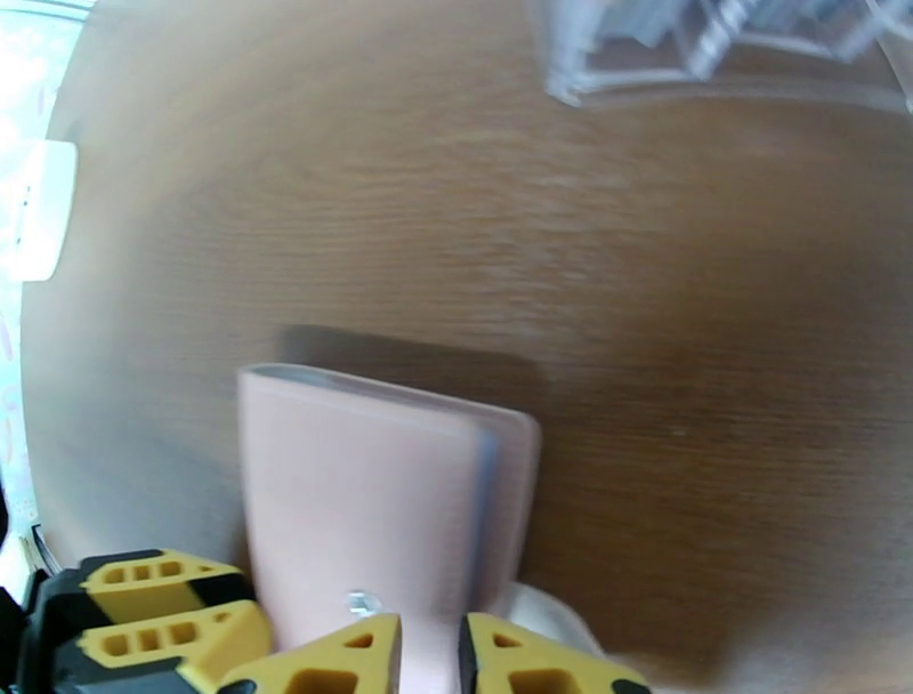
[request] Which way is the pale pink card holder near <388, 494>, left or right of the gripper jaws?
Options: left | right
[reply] left
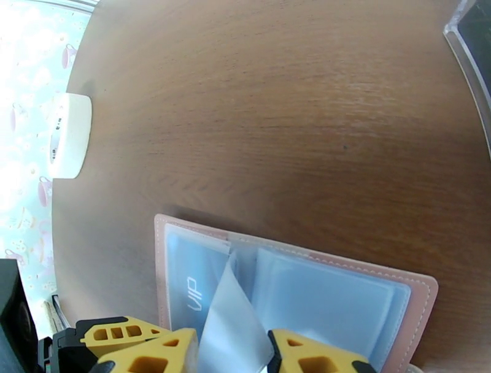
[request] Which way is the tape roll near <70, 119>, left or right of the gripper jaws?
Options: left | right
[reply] left
